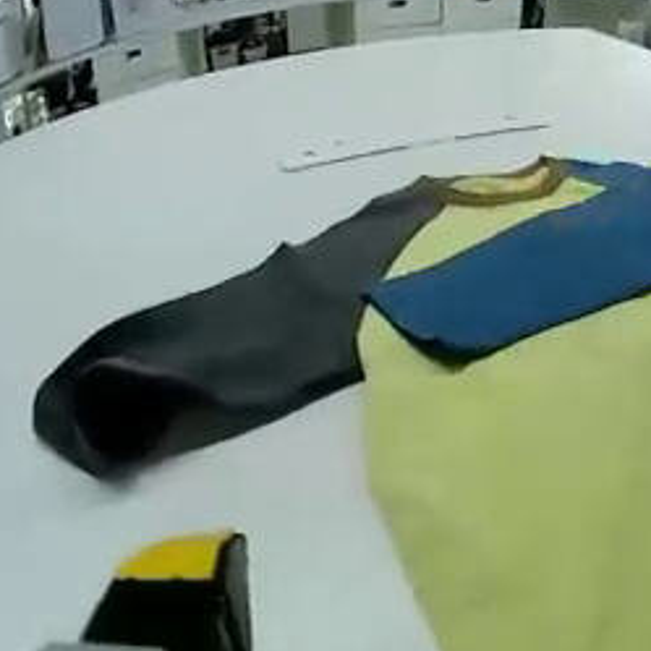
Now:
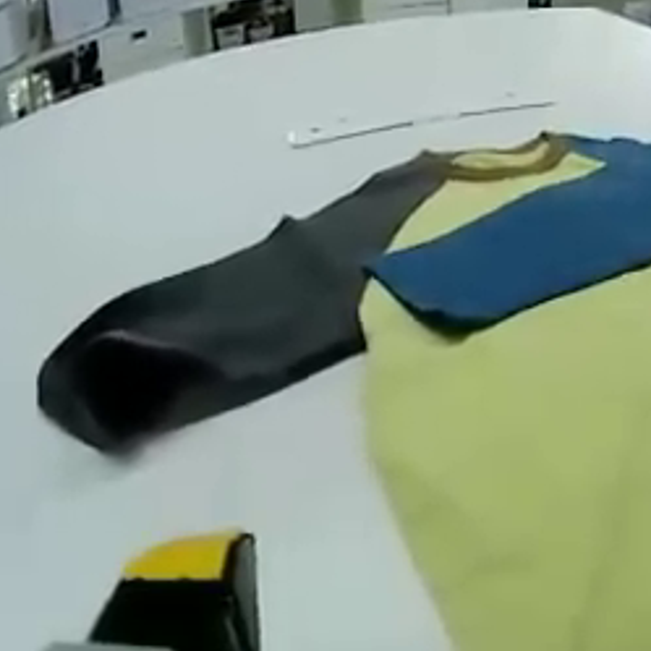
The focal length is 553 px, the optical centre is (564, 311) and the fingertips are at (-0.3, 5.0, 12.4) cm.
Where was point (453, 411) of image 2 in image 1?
[452, 441]
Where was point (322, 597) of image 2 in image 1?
[321, 625]
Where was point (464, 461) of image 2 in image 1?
[464, 490]
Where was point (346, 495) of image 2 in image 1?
[344, 525]
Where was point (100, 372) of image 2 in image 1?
[95, 398]
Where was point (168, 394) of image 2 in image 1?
[163, 422]
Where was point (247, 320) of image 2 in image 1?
[242, 347]
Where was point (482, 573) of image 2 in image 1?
[482, 603]
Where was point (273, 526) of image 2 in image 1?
[270, 553]
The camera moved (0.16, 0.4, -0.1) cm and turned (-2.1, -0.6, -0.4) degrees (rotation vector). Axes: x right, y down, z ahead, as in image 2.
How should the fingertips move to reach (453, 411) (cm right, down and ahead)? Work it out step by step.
Match in image 1: (452, 441)
Lens distortion: small
With the camera's turn undone = (452, 441) rotated by (2.1, 0.6, 0.4) degrees = (458, 419)
Shift in y = 419 − 411 = 8 px, too small to triangulate
Depth ≈ 24.9 cm
Right of the camera = (x − centre x) × depth ÷ focal length = (453 − 564) × 24.9 ÷ 553 = -5.0 cm
Down from the camera = (y − centre y) × depth ÷ focal length = (411 − 311) × 24.9 ÷ 553 = 4.5 cm
From the fingertips = (right, down, depth) − fingertips = (-5.0, 4.5, 24.9) − (-0.3, 5.0, 12.4) = (-4.7, -0.5, 12.5) cm
If I closed now, would that point be between the fingertips? no
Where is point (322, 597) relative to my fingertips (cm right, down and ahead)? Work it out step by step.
Match in image 1: (321, 625)
Lens distortion: too large to triangulate
Depth ≈ 17.2 cm
Right of the camera ≈ -9.0 cm
Down from the camera ≈ 10.7 cm
From the fingertips = (right, down, depth) − fingertips = (-9.0, 10.7, 17.2) − (-0.3, 5.0, 12.4) = (-8.7, 5.7, 4.8) cm
If I closed now, would that point be between the fingertips? no
